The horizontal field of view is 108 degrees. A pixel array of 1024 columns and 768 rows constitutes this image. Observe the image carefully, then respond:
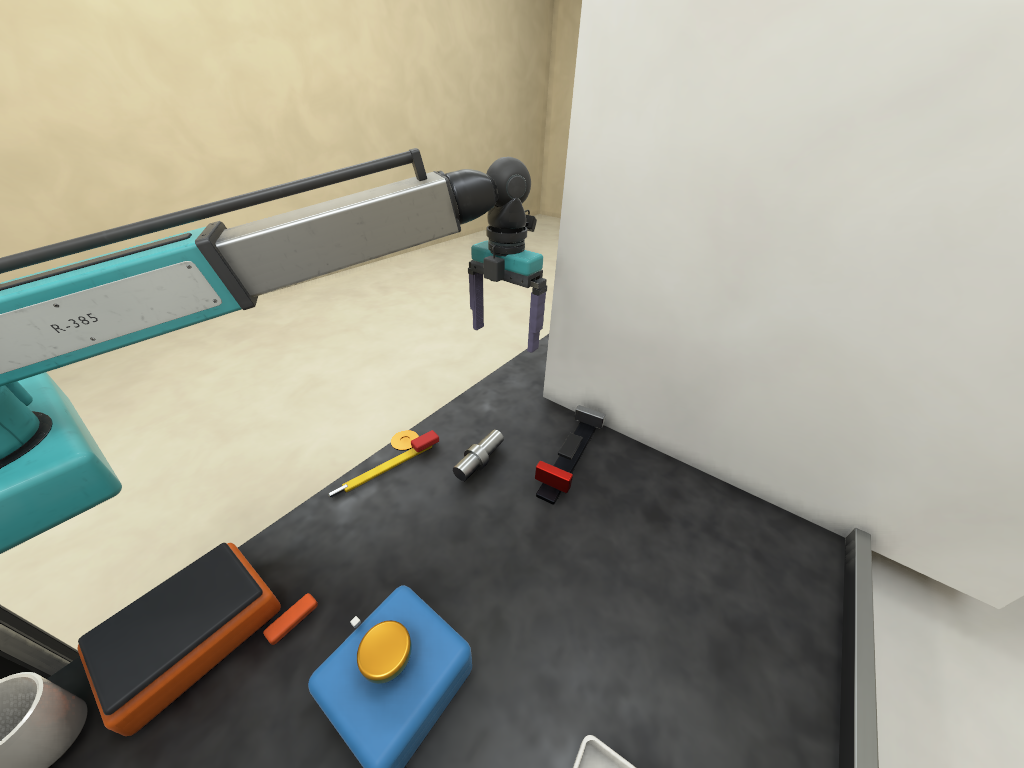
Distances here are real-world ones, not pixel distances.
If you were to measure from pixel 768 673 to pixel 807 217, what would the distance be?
0.548 metres

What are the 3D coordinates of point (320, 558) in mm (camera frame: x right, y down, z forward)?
(-279, 254, 546)

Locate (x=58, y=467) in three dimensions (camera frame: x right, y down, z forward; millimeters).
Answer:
(-600, 110, 497)

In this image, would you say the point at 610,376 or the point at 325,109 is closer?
the point at 610,376

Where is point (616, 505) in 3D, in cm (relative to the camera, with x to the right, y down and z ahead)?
(17.7, 20.6, 63.5)

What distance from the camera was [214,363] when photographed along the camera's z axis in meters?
2.485

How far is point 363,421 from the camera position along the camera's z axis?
2.073m

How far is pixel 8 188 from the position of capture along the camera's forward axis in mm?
2127

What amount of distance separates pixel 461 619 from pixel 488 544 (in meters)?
0.109

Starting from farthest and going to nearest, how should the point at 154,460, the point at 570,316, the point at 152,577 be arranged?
the point at 154,460 → the point at 152,577 → the point at 570,316

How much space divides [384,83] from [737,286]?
4327mm

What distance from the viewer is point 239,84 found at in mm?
2738

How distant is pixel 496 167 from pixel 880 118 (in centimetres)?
44.2

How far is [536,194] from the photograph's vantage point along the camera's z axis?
607.2 cm

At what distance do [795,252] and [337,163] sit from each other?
405.8 centimetres

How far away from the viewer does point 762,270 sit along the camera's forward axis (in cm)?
50.0

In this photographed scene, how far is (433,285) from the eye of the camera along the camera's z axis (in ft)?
12.065

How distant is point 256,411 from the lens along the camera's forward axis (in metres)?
2.114

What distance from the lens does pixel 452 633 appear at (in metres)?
0.417

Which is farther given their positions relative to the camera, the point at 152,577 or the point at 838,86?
the point at 152,577

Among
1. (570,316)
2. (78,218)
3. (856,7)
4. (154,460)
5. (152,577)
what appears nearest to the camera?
(856,7)

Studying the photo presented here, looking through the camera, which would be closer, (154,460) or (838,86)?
(838,86)

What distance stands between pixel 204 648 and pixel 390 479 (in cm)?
30.5
